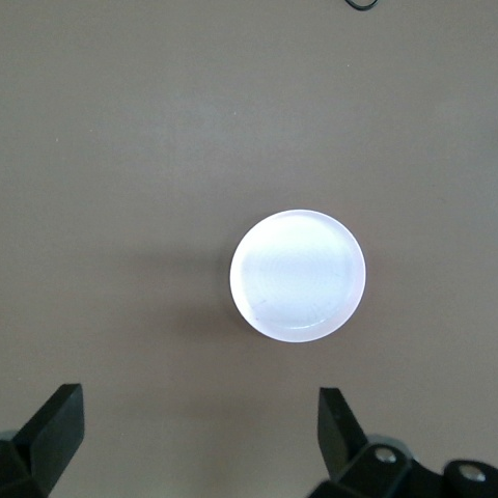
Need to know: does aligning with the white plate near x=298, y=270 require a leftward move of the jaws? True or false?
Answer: False.
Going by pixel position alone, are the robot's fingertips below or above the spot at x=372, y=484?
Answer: Above.
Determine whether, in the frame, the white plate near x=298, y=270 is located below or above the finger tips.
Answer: Above.
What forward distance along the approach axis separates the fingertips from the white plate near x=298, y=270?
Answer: ~0.397 m.
